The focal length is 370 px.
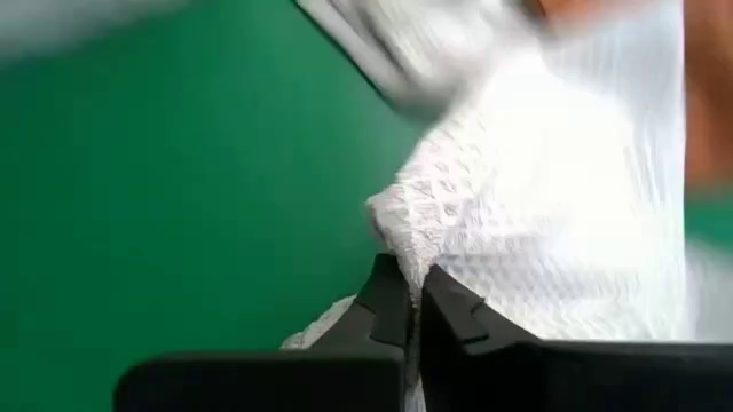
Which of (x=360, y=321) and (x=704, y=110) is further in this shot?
(x=704, y=110)

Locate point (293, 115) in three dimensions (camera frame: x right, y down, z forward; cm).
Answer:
(-5.3, -6.0, 24.5)

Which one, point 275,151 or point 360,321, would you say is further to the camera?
point 275,151

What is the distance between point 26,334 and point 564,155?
34.4 centimetres

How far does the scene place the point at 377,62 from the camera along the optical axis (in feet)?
0.799

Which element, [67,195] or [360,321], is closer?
[360,321]

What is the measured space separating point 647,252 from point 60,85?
403mm

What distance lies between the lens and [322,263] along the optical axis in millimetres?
224

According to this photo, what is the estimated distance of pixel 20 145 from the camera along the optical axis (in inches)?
10.09

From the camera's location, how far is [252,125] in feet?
0.806

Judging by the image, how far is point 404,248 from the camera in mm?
89

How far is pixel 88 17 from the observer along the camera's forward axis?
272mm

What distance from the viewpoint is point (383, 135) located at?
23.7cm

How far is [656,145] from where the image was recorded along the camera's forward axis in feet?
0.727

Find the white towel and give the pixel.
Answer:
(403,235)

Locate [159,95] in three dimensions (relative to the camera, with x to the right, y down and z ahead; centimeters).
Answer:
(-14.9, -7.6, 25.6)

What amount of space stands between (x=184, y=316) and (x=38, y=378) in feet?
0.318

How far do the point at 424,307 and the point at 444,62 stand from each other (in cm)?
18.6
